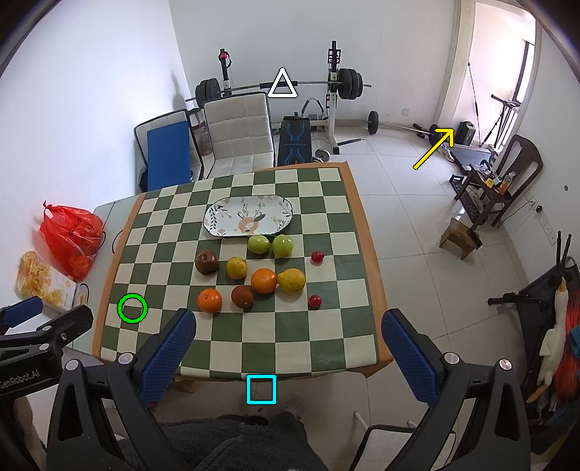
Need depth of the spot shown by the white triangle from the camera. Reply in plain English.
Estimated at 158.9 centimeters.

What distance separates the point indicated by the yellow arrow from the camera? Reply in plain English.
213.1 centimeters from the camera.

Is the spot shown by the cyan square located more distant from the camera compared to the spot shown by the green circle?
yes

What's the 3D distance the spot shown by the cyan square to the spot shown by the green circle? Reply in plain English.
79.8 centimeters or so.

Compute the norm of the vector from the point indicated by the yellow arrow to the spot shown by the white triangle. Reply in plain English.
approx 233.9 centimeters

